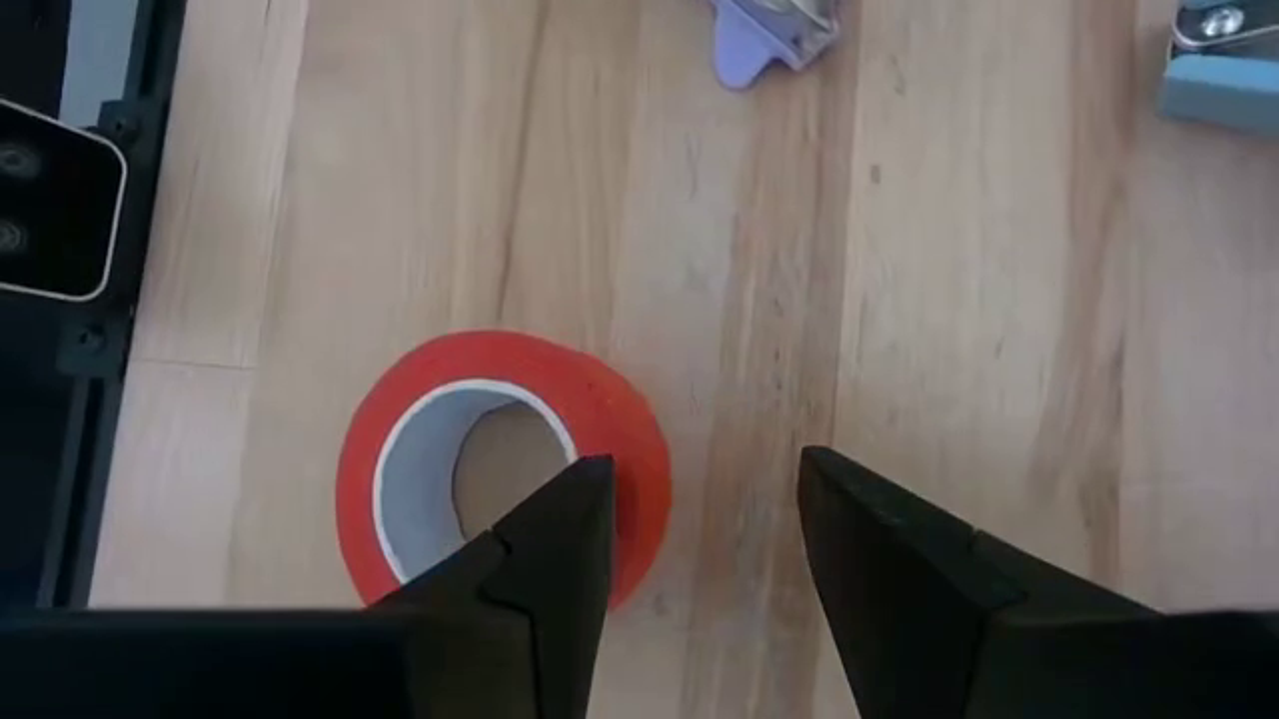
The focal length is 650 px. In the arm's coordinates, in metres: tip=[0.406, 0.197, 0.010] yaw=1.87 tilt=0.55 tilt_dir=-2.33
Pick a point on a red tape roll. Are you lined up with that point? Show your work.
Red tape roll: pixel (476, 370)
Going straight down, the gripper lands at: (714, 470)
Gap right in the image ≈ -0.038 m
Gap up in the image ≈ 0.017 m
Image right, in the arm's axes = (cos(yaw), sin(yaw)) = (cos(1.87), sin(1.87)) = (-0.295, 0.956)
Image up, in the arm's axes = (-sin(yaw), cos(yaw)) = (-0.956, -0.295)
Move = gap right × image right + gap up × image up = -0.038 × (-0.295, 0.956) + 0.017 × (-0.956, -0.295) = (-0.005, -0.041) m
New position = tip + move = (0.406, 0.197) + (-0.005, -0.041) = (0.401, 0.156) m
Length of the move = √((-0.005)² + (-0.041)²) = 0.041 m
Lined up (within 0.02 m)? 0.041 ≥ 0.02, so no
